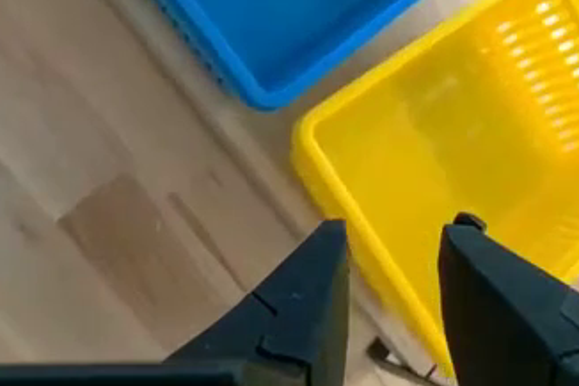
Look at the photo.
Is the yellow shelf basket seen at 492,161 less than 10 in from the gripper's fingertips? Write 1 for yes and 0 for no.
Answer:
1
